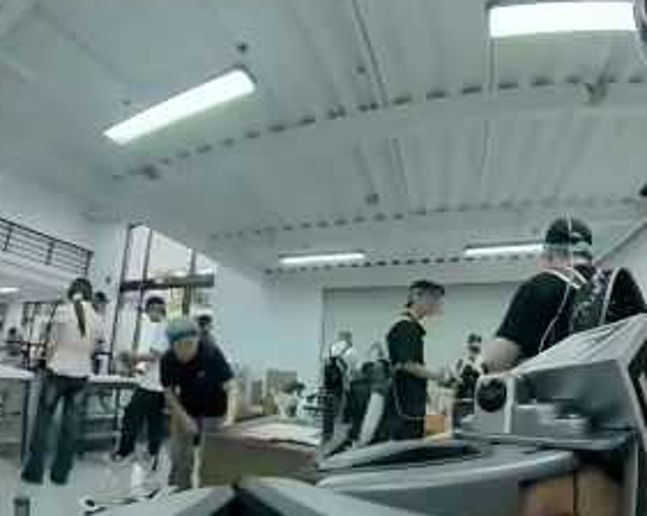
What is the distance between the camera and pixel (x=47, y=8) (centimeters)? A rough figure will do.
approximately 139 centimetres

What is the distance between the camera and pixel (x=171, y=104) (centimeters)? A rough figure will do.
approximately 192 centimetres

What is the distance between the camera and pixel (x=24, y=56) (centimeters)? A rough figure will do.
approximately 164 centimetres

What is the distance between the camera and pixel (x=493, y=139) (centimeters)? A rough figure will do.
approximately 278 centimetres

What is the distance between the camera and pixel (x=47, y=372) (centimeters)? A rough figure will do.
approximately 185 centimetres

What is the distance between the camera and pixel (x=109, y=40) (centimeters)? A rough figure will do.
approximately 172 centimetres

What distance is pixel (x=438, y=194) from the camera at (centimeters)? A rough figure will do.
approximately 370 centimetres

